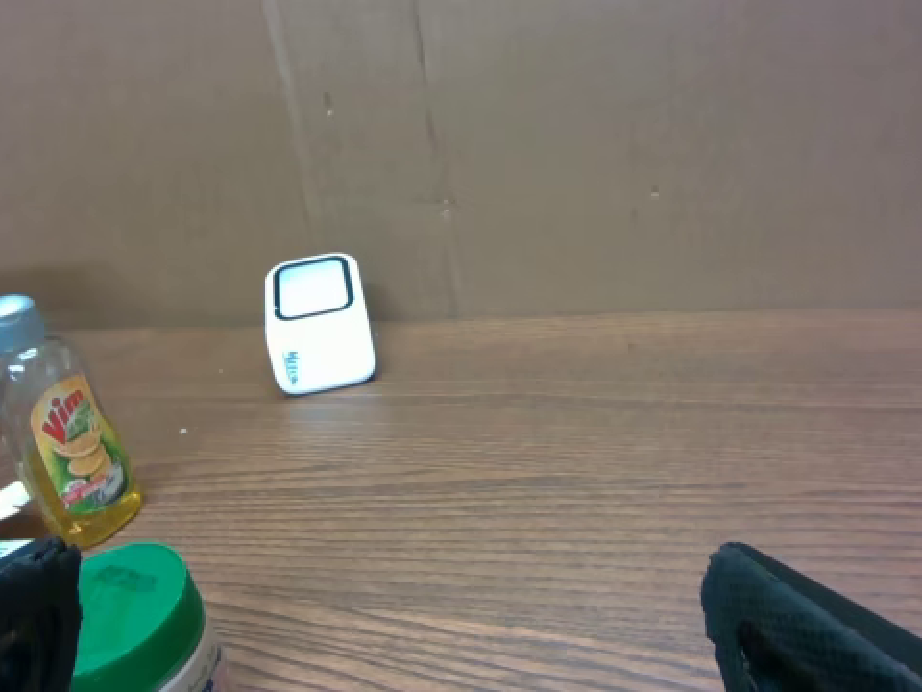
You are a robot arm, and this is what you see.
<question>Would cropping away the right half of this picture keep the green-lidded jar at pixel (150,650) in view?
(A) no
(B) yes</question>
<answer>B</answer>
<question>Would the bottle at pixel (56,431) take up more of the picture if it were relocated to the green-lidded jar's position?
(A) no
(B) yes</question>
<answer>B</answer>
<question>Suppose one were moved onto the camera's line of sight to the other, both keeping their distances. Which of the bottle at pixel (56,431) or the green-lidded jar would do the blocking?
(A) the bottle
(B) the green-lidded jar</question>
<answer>B</answer>
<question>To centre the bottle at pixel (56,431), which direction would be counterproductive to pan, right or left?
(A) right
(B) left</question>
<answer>A</answer>
